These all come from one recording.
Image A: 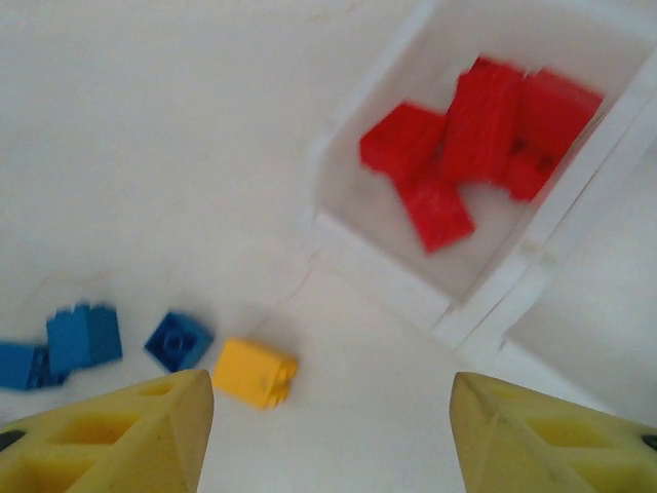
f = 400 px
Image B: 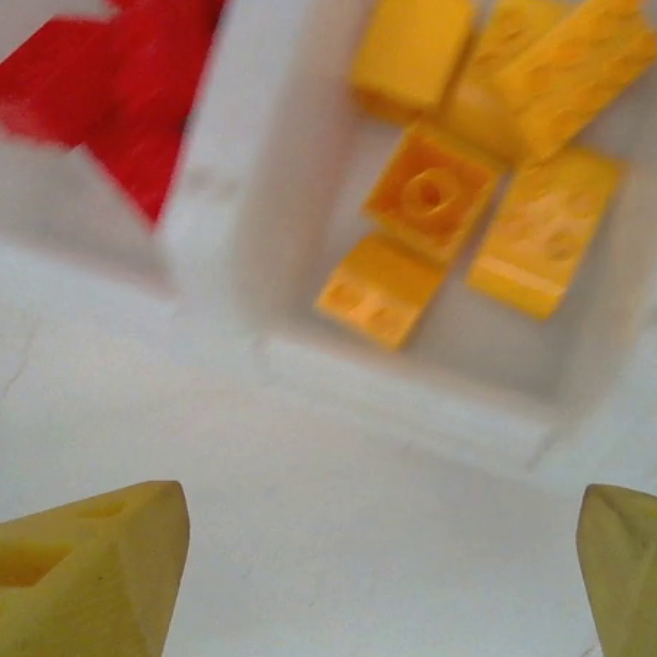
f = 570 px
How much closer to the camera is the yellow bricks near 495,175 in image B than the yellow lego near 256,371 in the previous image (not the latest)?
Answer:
6.8 cm.
